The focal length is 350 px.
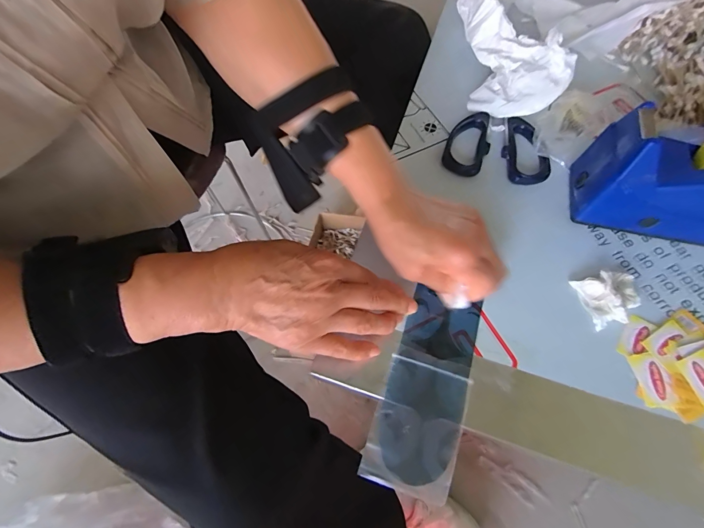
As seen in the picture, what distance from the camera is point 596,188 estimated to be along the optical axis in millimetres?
316

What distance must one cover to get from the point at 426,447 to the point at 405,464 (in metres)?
0.020

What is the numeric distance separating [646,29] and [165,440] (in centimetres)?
68.1

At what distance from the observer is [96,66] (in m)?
0.190

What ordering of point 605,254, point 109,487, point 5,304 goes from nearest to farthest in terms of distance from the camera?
point 5,304 → point 605,254 → point 109,487

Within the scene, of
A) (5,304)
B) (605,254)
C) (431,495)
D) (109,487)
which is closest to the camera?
(5,304)

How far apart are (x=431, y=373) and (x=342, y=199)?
0.661m

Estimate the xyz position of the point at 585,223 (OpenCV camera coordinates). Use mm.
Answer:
(225, -40, 336)

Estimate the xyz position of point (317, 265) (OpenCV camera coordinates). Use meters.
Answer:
(-0.025, 0.001, 0.255)

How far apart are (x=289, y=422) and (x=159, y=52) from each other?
1.114 ft

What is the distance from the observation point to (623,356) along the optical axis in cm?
28.8

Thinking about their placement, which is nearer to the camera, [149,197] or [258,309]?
[258,309]

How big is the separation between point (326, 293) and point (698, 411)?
0.988ft

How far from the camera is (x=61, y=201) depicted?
0.821 ft

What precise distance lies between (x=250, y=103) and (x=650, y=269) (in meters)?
0.383

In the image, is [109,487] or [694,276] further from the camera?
[109,487]

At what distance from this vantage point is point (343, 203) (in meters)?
0.890

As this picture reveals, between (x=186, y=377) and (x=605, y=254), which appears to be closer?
(x=186, y=377)

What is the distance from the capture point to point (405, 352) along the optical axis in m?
0.295

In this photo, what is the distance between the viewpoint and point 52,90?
7.01 inches

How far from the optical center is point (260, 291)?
0.794ft

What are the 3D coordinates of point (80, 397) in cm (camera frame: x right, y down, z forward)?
(-20.5, 10.1, 26.3)

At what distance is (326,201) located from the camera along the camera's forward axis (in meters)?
0.900
